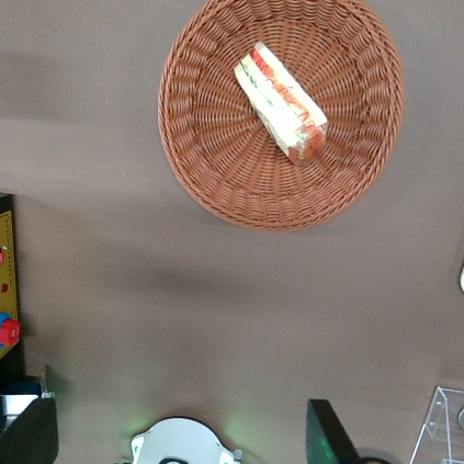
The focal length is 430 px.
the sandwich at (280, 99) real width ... 5.3 centimeters.
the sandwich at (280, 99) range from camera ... 46.7 centimeters.
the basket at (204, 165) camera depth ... 57.9 centimeters.
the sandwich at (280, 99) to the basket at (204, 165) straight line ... 14.9 centimeters.
